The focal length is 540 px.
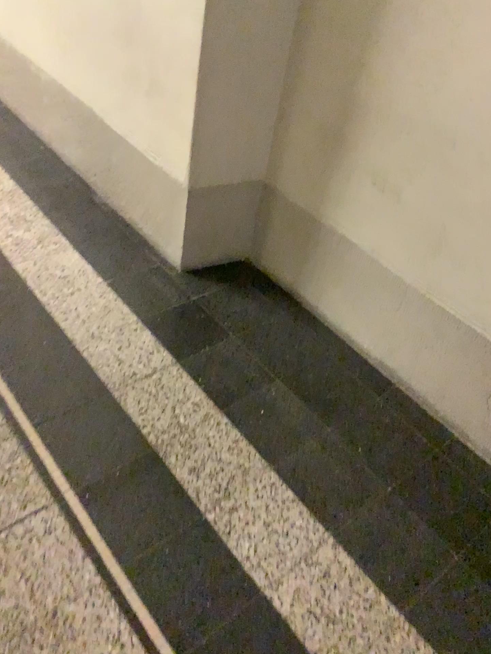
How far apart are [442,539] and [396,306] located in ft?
1.94

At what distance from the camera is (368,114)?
134 cm

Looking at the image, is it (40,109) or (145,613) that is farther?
(40,109)

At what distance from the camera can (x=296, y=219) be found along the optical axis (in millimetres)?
1670

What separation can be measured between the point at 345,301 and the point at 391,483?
1.80ft

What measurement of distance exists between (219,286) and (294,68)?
2.24ft

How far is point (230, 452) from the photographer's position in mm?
1322

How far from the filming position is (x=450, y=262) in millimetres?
1300

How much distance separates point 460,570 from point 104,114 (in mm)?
1709

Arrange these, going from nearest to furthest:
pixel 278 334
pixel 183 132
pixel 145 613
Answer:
1. pixel 145 613
2. pixel 183 132
3. pixel 278 334

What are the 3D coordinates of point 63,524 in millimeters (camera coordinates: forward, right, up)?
(1127, -375, -407)

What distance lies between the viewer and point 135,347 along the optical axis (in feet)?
4.99

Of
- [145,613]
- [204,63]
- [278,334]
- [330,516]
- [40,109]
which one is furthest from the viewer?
[40,109]

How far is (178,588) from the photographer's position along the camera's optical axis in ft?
3.52

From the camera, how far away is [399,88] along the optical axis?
125 cm

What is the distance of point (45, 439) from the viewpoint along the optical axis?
1.26m

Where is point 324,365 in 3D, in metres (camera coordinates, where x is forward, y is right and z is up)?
(1.58, 0.23, -0.11)

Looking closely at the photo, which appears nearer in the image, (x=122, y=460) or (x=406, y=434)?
(x=122, y=460)

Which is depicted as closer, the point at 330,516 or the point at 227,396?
the point at 330,516

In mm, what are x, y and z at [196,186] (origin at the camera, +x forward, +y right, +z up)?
(1615, -145, 419)

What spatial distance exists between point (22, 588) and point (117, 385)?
0.52m

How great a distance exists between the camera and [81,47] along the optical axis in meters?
1.83

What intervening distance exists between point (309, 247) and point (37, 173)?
45.7 inches
